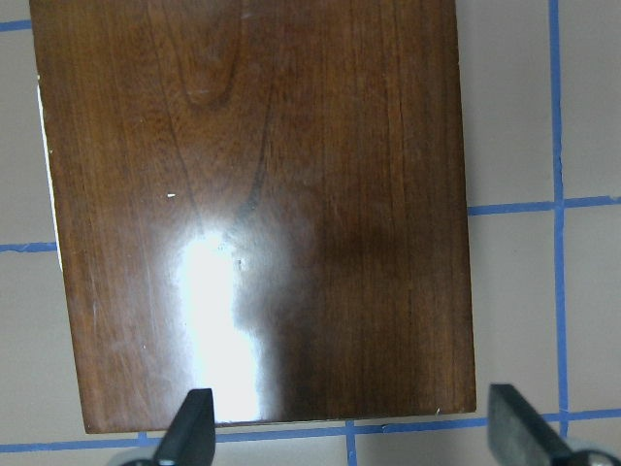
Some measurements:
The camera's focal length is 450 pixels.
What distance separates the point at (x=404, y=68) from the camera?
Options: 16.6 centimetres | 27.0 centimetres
27.0 centimetres

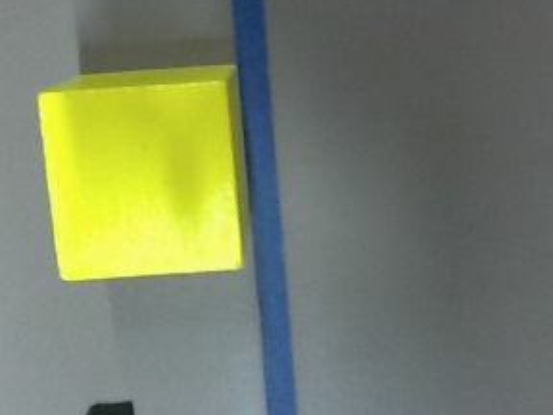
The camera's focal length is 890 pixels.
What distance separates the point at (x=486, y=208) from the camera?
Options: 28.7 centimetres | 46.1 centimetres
28.7 centimetres

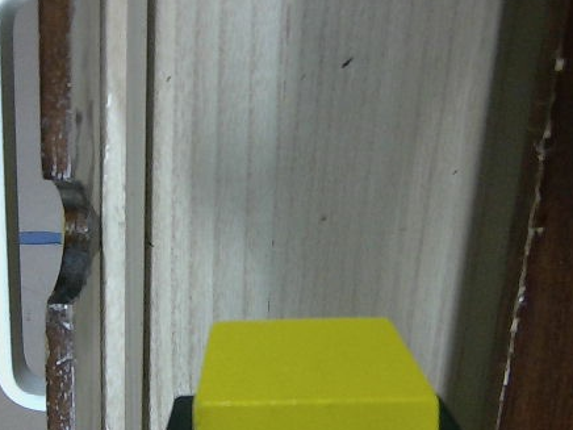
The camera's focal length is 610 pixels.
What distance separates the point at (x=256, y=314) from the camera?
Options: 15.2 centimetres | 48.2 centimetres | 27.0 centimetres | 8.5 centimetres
27.0 centimetres

